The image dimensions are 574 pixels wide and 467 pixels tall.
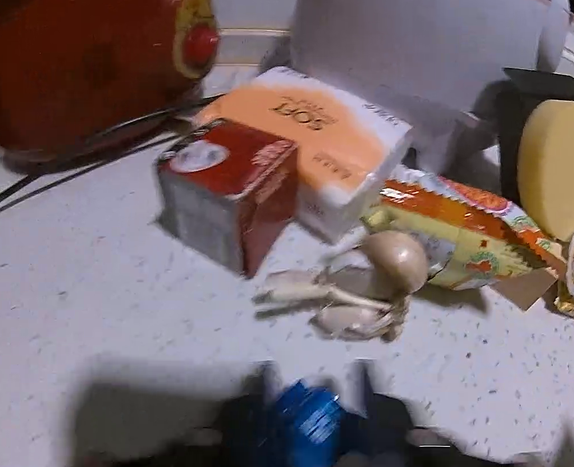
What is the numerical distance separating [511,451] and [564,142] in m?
0.168

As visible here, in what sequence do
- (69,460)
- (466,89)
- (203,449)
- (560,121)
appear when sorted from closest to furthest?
(203,449), (69,460), (560,121), (466,89)

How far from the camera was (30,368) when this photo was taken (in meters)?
0.127

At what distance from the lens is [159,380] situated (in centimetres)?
13.3

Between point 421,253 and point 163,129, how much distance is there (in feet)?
0.728

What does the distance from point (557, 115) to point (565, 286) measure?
10.6 cm

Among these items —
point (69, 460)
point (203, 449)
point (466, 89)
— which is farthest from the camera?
point (466, 89)

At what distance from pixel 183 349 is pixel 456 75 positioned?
0.213 m

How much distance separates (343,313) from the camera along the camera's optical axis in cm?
14.8

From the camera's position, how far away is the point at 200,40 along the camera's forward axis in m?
0.213

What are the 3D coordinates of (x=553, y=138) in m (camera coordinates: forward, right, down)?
(0.147, 0.143, -0.059)

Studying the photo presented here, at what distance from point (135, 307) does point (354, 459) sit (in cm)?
12.1

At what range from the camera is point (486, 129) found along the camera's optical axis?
196 mm

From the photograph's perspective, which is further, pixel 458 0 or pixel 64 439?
pixel 458 0

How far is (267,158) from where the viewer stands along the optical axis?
154 mm

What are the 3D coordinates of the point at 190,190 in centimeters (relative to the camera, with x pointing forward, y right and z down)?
(14.7, -4.2, -1.9)

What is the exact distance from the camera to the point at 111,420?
0.118 meters

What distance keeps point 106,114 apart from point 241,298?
6.12 inches

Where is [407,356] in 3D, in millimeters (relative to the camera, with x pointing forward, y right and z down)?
(150, 56, 57)

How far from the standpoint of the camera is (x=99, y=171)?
227mm

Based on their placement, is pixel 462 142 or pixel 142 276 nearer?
pixel 142 276

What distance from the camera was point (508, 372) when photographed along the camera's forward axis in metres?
0.146
